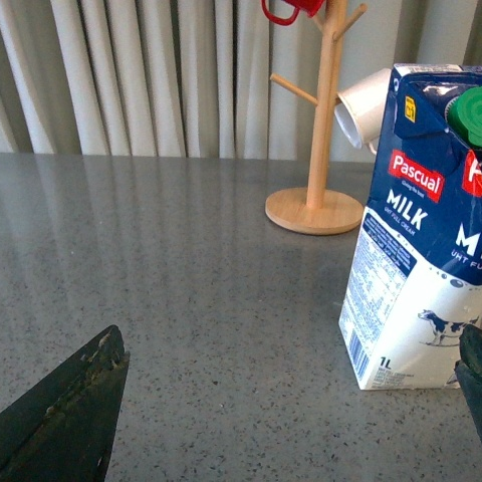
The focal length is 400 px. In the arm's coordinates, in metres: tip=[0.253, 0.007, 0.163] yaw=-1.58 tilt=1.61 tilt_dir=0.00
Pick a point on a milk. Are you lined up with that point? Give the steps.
Milk: pixel (435, 220)
Where the gripper would land if it went straight down: below the picture
Gap right in the picture ≈ 0.093 m
Gap up in the picture ≈ 0.120 m
Picture right, in the arm's axes = (cos(yaw), sin(yaw)) = (cos(-1.58), sin(-1.58)) = (-0.009, -1.000)
Picture up, in the arm's axes = (-sin(yaw), cos(yaw)) = (1.000, -0.009)
Move = gap right × picture right + gap up × picture up = 0.093 × (-0.009, -1.000) + 0.120 × (1.000, -0.009) = (0.119, -0.094) m
Target = tip + move = (0.253, 0.007) + (0.119, -0.094) = (0.372, -0.087) m
Distance to move = √(0.119² + (-0.094)²) = 0.152 m
Lined up (within 0.02 m)? 0.152 ≥ 0.02, so no
